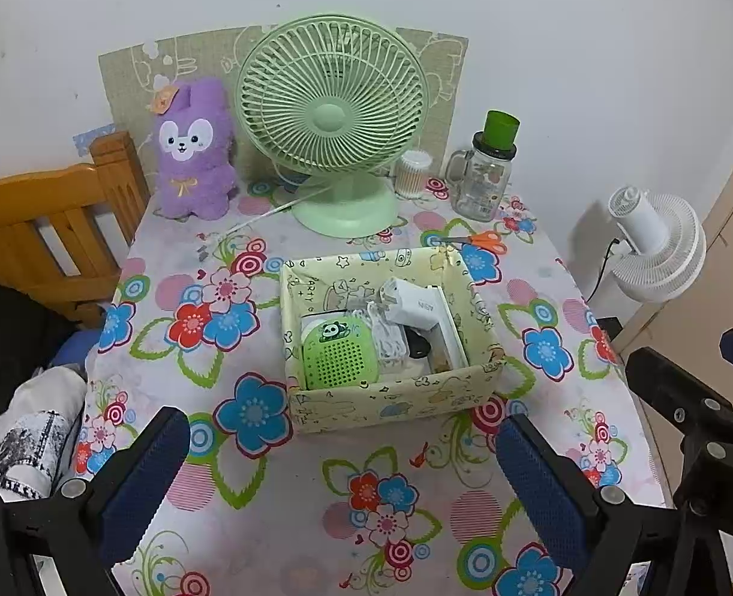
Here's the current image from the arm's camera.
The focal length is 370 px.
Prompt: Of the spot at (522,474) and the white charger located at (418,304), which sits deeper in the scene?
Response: the white charger located at (418,304)

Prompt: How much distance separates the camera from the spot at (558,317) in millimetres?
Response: approx. 493 millimeters

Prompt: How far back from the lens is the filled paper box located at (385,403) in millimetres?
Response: approx. 314 millimeters

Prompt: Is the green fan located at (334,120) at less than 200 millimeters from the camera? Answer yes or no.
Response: no

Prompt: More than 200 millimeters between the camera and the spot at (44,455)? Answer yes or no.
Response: yes

